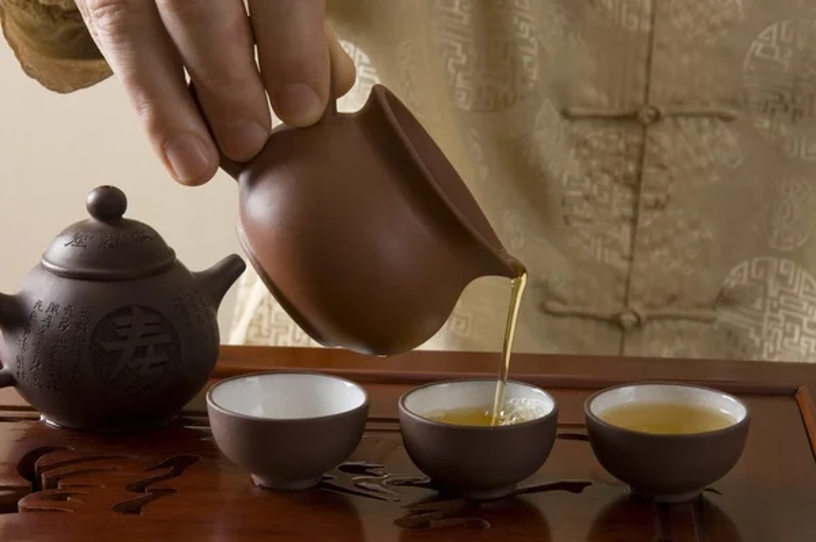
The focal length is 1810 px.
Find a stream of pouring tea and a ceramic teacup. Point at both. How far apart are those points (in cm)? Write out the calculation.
Stream of pouring tea: at (509, 338), depth ≈ 65.8 cm
Ceramic teacup: at (664, 444), depth ≈ 60.7 cm
Gap in the image plane ≈ 6.0 cm
Depth gap = 65.8 - 60.7 = 5.1 cm
Total distance = √(gap in the image plane² + depth gap²) = √(6.0² + 5.1²) = 7.9 cm
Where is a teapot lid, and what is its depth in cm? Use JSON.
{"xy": [108, 244], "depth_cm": 67.7}
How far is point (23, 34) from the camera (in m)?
0.803
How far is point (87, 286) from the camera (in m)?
0.665
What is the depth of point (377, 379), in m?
0.726
